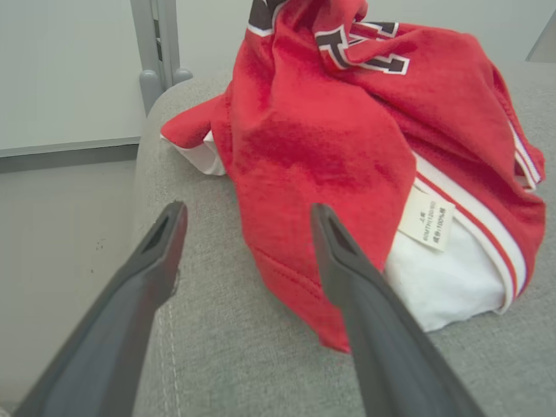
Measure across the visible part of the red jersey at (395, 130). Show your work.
Physical span ≈ 15.3 cm
Opposite edges: (244, 237), (492, 63)
Apparent span = √((492 - 244)² + (237 - 63)²) = 303 px
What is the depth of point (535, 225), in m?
0.153
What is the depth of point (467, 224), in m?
0.146
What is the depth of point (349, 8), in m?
0.150
